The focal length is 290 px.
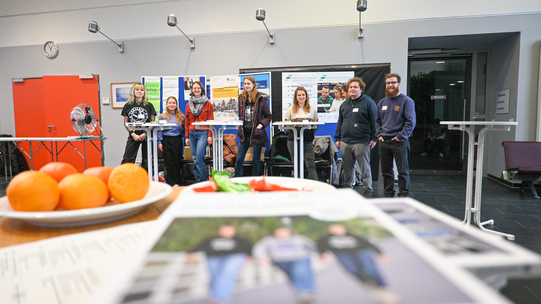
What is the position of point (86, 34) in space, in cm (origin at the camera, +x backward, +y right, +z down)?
(-600, -382, -245)

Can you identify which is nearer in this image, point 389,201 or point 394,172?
point 389,201

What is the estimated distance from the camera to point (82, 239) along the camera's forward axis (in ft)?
1.45

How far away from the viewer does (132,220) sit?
1.80ft

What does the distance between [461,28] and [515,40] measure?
91cm

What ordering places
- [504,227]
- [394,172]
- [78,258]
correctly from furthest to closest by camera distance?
[394,172] > [504,227] > [78,258]

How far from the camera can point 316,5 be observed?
5.18 metres

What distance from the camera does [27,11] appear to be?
20.4 ft

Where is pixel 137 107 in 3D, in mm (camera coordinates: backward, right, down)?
(-4312, -1983, -662)

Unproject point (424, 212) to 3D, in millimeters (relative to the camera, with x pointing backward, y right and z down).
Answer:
(-362, 193, 76)

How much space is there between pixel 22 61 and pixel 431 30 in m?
8.17

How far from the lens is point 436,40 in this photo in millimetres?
5059

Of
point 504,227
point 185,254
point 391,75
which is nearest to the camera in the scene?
point 185,254

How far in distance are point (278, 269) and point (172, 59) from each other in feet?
20.0

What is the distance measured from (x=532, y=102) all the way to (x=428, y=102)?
1585 mm

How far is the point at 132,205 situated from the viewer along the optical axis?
53 centimetres

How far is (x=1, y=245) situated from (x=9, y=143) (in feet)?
23.2

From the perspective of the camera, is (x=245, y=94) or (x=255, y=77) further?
(x=255, y=77)

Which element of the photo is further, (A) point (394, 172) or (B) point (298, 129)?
(A) point (394, 172)

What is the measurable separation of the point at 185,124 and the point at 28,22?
187 inches

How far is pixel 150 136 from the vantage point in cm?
357

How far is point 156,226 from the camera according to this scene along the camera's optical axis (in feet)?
0.93

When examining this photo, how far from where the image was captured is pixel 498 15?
470 cm
